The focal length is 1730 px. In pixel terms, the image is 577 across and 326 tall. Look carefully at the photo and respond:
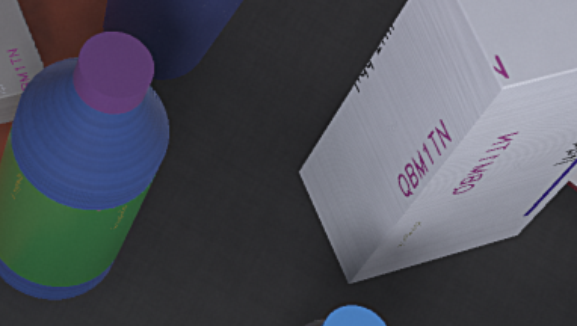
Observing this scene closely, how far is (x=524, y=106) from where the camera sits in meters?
0.710

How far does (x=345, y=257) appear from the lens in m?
0.840

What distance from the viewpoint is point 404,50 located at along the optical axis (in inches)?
29.22

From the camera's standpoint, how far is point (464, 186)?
77.5 centimetres

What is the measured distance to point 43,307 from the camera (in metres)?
0.793

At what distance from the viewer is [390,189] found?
2.566 feet
